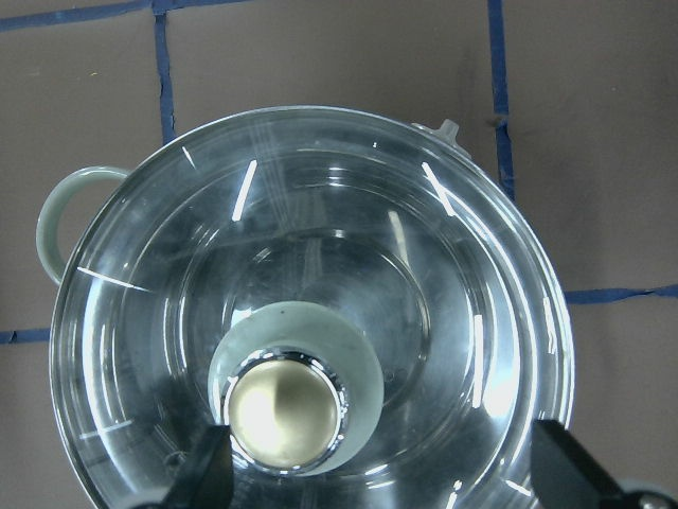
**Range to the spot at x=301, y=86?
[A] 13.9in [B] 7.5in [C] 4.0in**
A

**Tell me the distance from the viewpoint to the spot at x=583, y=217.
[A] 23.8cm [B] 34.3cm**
B

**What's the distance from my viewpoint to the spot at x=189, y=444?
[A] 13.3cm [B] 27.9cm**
B

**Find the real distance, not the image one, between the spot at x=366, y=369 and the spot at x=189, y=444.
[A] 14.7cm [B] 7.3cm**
A

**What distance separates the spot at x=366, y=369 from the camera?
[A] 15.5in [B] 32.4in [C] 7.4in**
C

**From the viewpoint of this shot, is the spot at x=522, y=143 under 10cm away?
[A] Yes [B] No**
B

